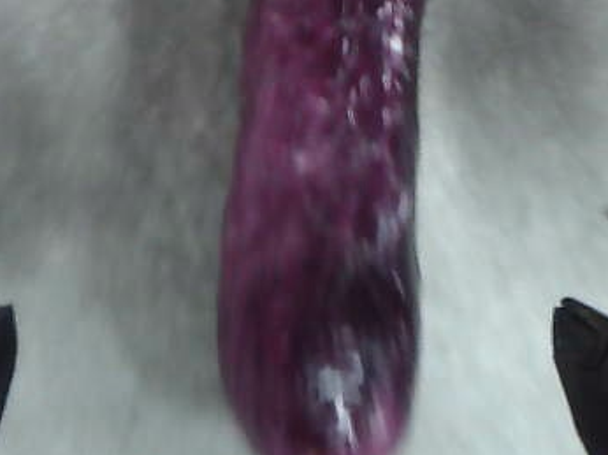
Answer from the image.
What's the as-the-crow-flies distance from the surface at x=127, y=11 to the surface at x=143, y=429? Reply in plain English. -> I'd say 9.9 centimeters.
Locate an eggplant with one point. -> x=336, y=150
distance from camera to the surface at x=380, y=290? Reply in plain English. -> 15.7 centimeters or so.
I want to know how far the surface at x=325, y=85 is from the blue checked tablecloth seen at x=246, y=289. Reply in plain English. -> I don't see the blue checked tablecloth anywhere in the frame.
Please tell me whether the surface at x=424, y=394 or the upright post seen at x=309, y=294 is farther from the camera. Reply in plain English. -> This image doesn't seem to have an upright post in it.
